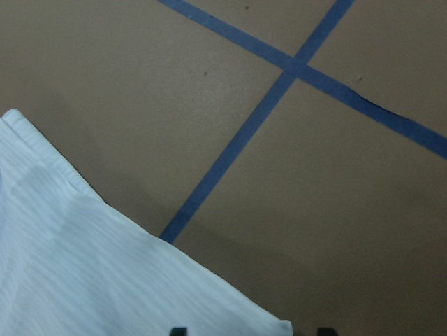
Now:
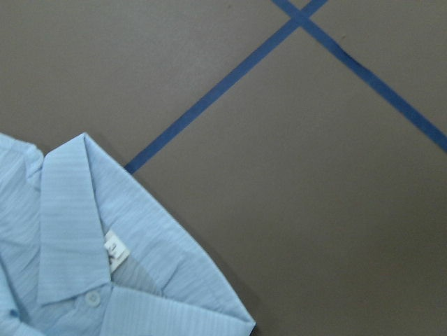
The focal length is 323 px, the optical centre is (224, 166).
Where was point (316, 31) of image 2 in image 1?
[319, 79]
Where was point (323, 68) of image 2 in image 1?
[341, 128]
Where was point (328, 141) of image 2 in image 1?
[370, 233]
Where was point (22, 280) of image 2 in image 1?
out of view
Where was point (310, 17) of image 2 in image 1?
[308, 63]
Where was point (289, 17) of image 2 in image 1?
[282, 70]
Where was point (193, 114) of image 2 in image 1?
[181, 220]
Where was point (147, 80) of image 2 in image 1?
[124, 184]
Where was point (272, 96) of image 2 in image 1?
[278, 178]
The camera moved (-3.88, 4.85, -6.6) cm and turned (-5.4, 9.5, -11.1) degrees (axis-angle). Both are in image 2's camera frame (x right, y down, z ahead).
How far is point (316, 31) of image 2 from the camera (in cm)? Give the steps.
Same point in image 1: (319, 79)
Lens distortion: small
Without the rotation = (319, 79) rotated by (5.4, -9.5, 11.1) degrees = (283, 64)
Shift in x = 283 − 316 = -33 px
Pixels from centre = 283 − 224 = 59 px
Depth = (focal length × move right − pixels from centre × move ahead) / shift = (323 × (-3.88) − 59 × (-6.6)) / (-33) = (-1253.24 − (-389.4)) / (-33) = -863.84 / (-33) = 26.2 cm
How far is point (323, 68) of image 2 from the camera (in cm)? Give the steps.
Same point in image 1: (341, 128)
Lens distortion: small
Without the rotation = (341, 128) rotated by (5.4, -9.5, 11.1) degrees = (292, 117)
Shift in y = 117 − 68 = 49 px
Pixels from centre = 117 − 166 = -49 px
Depth = (focal length × move down − pixels from centre × move ahead) / shift = (323 × 4.85 − (-49) × (-6.6)) / 49 = (1566.55 − 323.4) / 49 = 1243.15 / 49 = 25.4 cm
